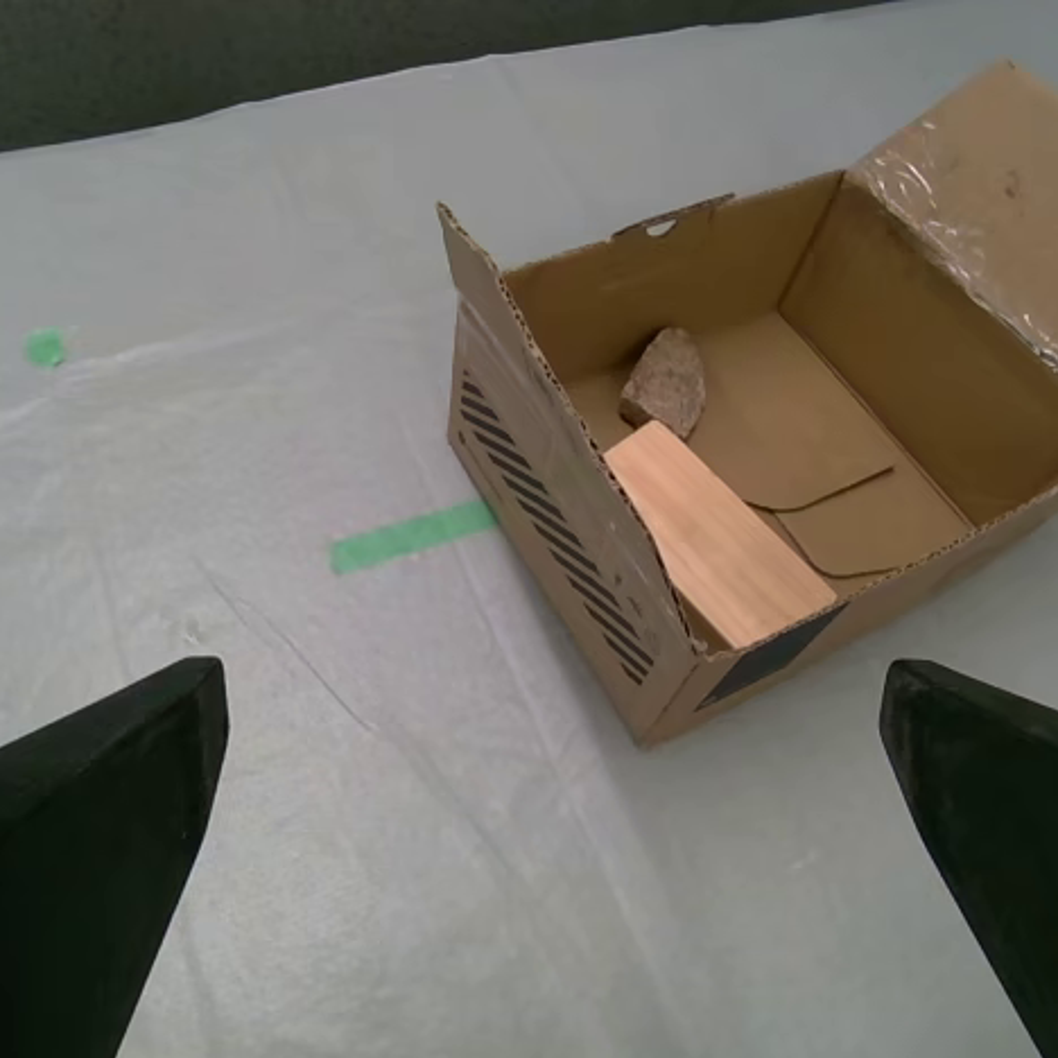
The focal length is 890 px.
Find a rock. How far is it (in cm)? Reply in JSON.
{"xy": [665, 385], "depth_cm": 46.8}
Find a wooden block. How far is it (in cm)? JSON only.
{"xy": [731, 566], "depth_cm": 40.2}
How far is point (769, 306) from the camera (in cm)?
52.6
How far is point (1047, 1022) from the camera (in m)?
0.080
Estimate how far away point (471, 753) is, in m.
0.395
